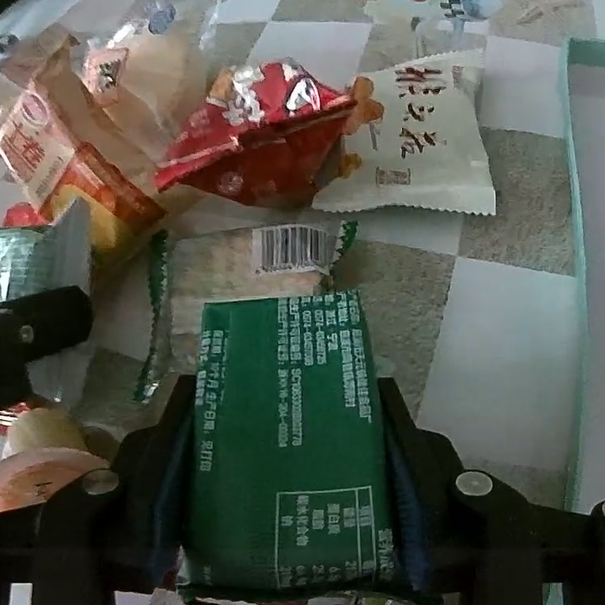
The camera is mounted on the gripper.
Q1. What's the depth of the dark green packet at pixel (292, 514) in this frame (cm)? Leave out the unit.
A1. 8.0

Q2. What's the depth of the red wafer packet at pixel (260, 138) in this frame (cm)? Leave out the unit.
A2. 15.4

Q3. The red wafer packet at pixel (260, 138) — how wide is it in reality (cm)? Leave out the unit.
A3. 4.8

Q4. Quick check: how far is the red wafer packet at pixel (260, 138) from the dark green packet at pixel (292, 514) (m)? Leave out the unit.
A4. 0.112

